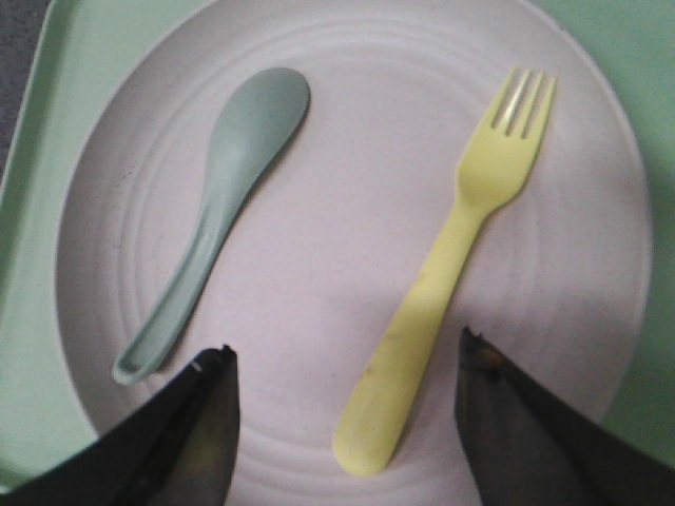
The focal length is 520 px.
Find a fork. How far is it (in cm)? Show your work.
Position in the image: (448, 263)
Edges: (346, 470), (541, 71)
Size in the image = sqrt((541 - 346)^2 + (470 - 71)^2) = 444 px
True size: about 16.4 cm
Distance from the camera = focal length * true size / size in the image = 520 * 16.4 / 444 = 19.2 cm
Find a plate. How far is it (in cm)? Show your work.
Position in the image: (338, 242)
Edges: (59, 253), (649, 253)
Size in the image = 649 - 59 = 590 px
True size: about 22.1 cm
Distance from the camera = focal length * true size / size in the image = 520 * 22.1 / 590 = 19.5 cm
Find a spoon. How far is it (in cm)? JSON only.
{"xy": [216, 216], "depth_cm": 22.3}
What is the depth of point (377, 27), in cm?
22.2
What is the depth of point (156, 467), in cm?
7.0
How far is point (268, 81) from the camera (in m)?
0.230
